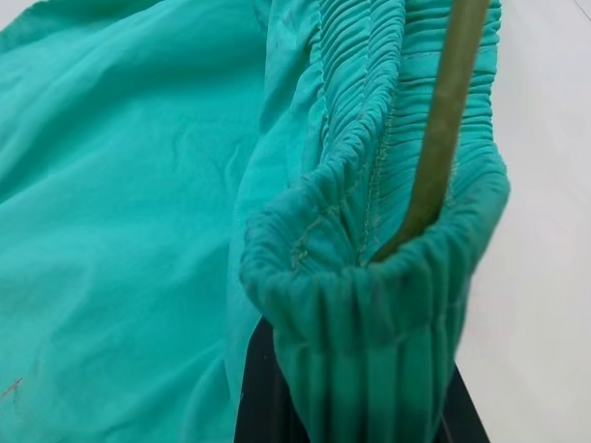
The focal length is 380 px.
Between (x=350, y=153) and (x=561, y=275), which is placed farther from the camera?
(x=561, y=275)

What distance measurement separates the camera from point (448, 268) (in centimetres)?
6.8

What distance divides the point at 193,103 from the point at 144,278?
0.265 ft

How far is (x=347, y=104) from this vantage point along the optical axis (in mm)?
93

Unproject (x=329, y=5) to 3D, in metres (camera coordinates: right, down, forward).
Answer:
(0.010, -0.063, 0.110)

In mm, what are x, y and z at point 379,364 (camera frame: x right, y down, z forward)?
(13, 23, 61)

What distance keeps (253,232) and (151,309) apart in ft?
0.325

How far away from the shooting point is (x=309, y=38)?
4.69 inches

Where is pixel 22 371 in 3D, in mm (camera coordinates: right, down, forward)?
(-108, 60, 148)

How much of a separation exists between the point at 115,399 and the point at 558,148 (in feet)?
0.793

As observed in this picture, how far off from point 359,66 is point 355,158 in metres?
0.036

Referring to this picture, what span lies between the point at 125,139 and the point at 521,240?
7.63 inches

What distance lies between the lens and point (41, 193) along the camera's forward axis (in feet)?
0.556

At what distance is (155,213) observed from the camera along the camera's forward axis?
0.529 feet

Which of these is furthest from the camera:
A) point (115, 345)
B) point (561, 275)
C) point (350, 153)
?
point (561, 275)

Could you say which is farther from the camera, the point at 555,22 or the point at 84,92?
the point at 555,22

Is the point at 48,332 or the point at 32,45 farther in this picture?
the point at 32,45

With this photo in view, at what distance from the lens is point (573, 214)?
7.81 inches

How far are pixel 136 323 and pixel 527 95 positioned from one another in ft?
0.747

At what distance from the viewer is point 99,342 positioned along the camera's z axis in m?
0.140

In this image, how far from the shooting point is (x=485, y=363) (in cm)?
16.4

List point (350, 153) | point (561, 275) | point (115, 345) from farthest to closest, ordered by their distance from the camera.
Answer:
1. point (561, 275)
2. point (115, 345)
3. point (350, 153)

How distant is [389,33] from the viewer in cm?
8.9
